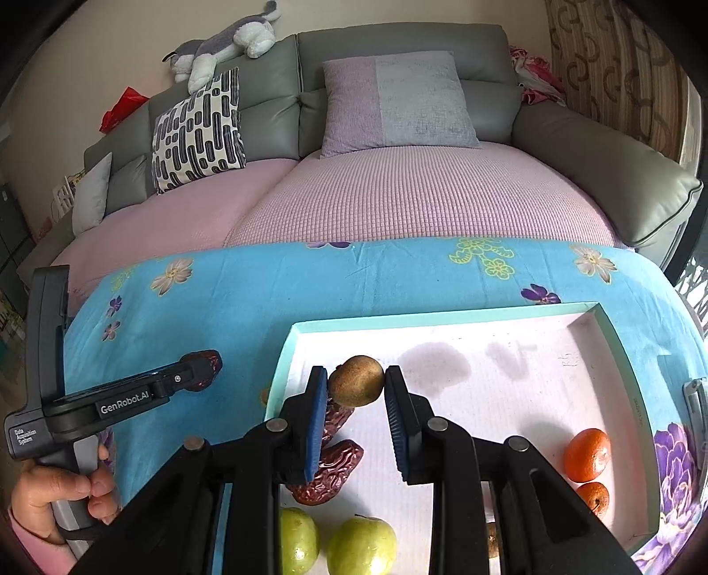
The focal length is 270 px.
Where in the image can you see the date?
(217, 362)

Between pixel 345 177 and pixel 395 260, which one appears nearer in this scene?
pixel 395 260

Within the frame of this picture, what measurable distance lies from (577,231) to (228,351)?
1.669ft

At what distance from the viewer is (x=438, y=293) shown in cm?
25.2

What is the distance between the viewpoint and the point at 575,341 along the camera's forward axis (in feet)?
0.61

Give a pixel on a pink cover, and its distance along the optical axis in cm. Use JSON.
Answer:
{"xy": [398, 195], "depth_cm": 39.6}

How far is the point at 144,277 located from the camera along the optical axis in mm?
361

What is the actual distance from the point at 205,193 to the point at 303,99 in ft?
1.52

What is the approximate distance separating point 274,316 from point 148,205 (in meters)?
0.78

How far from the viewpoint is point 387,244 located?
1.044 feet

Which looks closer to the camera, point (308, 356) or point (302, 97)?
point (308, 356)

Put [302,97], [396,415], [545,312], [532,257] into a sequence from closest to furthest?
[396,415] → [545,312] → [532,257] → [302,97]

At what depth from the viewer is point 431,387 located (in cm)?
19.0

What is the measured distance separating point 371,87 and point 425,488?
76.9 cm

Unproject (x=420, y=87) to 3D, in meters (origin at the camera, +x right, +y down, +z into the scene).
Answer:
(0.168, -0.541, 0.501)

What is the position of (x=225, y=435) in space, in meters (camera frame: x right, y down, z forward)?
(-0.103, 0.107, 0.184)

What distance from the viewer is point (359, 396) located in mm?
112

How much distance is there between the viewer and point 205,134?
623mm

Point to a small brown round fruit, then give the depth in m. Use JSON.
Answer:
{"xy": [356, 381], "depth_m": 0.112}

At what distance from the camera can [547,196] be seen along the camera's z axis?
1.157 ft
